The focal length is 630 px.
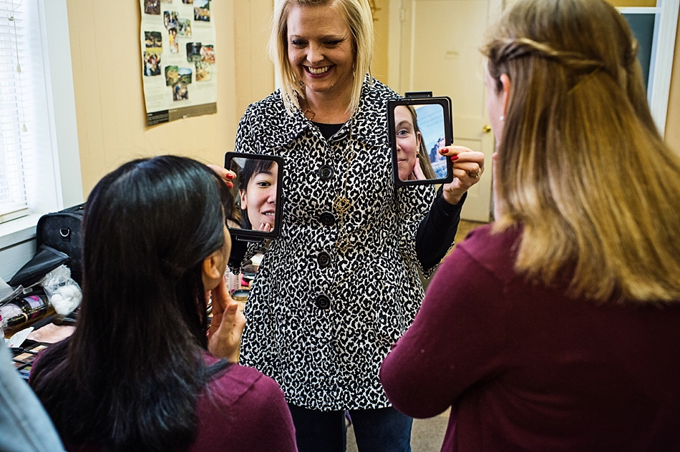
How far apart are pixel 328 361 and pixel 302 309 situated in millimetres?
131

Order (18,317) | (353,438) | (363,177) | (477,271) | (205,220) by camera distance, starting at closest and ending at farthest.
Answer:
(477,271) < (205,220) < (363,177) < (18,317) < (353,438)

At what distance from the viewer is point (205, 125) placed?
2840mm

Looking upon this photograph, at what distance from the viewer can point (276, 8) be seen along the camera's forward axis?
4.81 ft

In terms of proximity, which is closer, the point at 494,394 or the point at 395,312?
the point at 494,394

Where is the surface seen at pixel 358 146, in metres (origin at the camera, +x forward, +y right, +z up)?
(1.42, 0.04, 0.18)

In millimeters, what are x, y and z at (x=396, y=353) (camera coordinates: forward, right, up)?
(856, 76, -174)

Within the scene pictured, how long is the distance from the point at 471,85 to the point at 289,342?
401 centimetres

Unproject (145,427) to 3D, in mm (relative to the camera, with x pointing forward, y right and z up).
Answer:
(794, -245, -254)

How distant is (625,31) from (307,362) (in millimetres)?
950

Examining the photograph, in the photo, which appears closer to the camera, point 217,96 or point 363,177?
point 363,177

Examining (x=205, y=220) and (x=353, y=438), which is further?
(x=353, y=438)

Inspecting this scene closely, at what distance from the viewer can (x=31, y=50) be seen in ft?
6.15

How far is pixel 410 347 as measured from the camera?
82 centimetres

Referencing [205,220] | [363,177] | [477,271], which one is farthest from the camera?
[363,177]

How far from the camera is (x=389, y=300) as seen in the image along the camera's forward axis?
142 centimetres

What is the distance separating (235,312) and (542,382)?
1.75 ft

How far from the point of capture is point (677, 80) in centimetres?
324

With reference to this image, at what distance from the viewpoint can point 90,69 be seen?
6.75ft

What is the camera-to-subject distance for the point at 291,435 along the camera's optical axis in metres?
0.92

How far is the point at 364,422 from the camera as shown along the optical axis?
4.65 feet

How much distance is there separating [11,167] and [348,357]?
3.99ft

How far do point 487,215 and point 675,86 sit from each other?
218 centimetres
